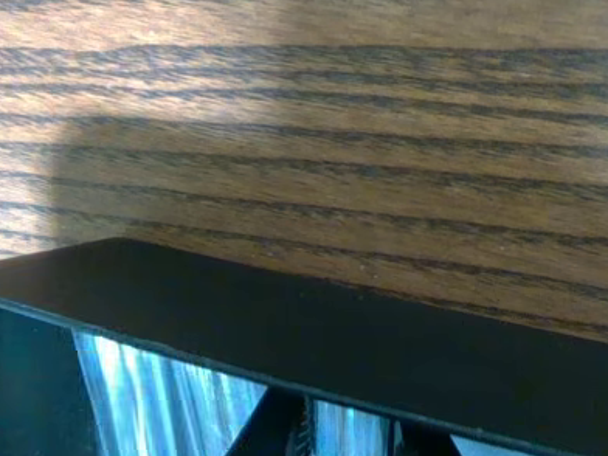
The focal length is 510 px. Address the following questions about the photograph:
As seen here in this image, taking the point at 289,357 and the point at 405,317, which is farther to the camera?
the point at 405,317

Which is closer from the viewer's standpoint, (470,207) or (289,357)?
(289,357)

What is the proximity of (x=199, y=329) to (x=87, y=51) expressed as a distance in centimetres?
7.1

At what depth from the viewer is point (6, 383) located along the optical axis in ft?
0.380

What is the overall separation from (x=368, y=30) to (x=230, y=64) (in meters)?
0.029

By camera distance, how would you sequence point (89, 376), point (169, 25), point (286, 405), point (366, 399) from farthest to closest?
1. point (89, 376)
2. point (169, 25)
3. point (286, 405)
4. point (366, 399)

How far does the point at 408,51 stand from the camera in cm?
9.2

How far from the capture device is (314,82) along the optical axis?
99 mm

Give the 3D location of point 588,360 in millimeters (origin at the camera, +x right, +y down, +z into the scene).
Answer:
(49, 23, 83)

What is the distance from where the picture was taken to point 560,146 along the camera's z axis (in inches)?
3.44

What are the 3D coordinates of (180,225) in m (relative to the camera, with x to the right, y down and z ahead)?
(-0.027, 0.000, 0.117)

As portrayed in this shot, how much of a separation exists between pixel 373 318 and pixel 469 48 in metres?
0.051

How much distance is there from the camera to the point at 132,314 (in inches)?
3.18

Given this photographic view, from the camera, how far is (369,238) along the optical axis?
10.3 cm

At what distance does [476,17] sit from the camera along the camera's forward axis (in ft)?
0.286

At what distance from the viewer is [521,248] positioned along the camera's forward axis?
9.3cm

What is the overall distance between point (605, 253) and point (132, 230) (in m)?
0.101

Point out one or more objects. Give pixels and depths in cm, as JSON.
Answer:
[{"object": "test tube", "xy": [346, 430], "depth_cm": 11.2}, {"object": "tray", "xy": [444, 380], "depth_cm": 7.0}]
